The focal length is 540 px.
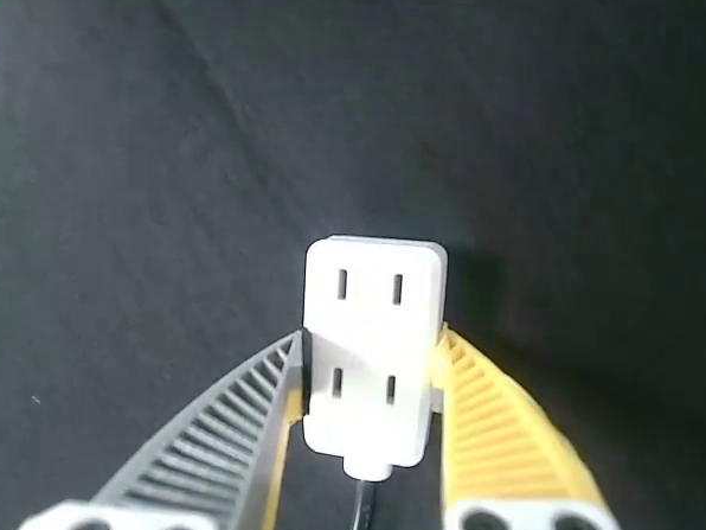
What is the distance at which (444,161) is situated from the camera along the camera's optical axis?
153 mm

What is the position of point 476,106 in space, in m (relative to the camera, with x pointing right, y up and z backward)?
(0.034, 0.043, -0.148)

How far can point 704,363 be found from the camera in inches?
5.53

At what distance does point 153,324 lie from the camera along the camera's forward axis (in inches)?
7.59

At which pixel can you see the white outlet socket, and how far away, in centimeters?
(374, 301), 12.3 centimeters

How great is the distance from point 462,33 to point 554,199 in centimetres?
5.1

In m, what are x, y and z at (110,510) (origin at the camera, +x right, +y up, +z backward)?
(-0.033, -0.034, -0.074)

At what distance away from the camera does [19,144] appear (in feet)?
0.653

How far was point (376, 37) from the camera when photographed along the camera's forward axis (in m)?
0.154

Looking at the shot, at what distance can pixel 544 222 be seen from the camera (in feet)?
0.484

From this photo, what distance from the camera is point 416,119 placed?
6.06 inches

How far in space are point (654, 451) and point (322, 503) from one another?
103 mm

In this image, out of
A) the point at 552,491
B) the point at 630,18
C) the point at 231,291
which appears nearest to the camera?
the point at 552,491

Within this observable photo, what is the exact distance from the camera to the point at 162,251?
0.614 feet

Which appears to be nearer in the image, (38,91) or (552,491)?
(552,491)

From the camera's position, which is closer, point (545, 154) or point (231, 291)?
point (545, 154)

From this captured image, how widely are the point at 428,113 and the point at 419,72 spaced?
0.037ft

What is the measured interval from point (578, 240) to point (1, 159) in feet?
0.667
